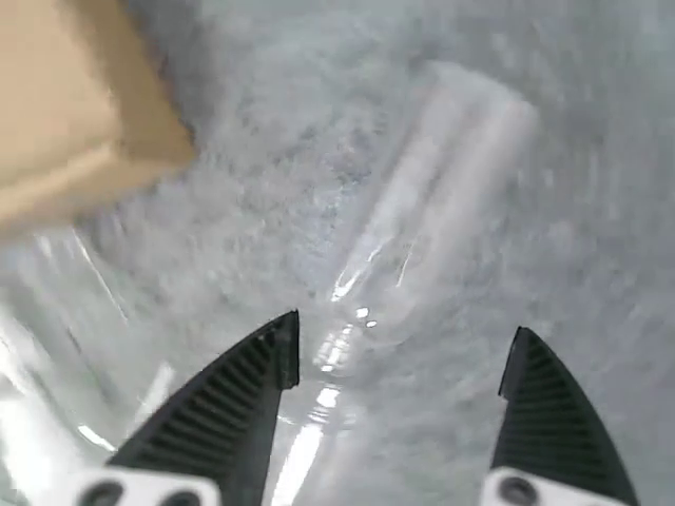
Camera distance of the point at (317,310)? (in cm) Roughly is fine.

Looking through the camera, the point at (317,310) is about 20 cm away.

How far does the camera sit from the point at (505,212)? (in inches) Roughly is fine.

The distance between the lens and the point at (505,212) is 7 in.

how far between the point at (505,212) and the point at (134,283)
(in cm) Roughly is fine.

Measured point to point, the point at (505,212) and the point at (134,283) are 16 cm apart.

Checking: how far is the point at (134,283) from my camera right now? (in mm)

The range from the camera to the point at (134,283) is 215 mm.

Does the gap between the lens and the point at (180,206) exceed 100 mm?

Yes

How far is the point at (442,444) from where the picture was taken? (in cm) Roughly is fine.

From where the picture was taken, the point at (442,444) is about 20 cm away.

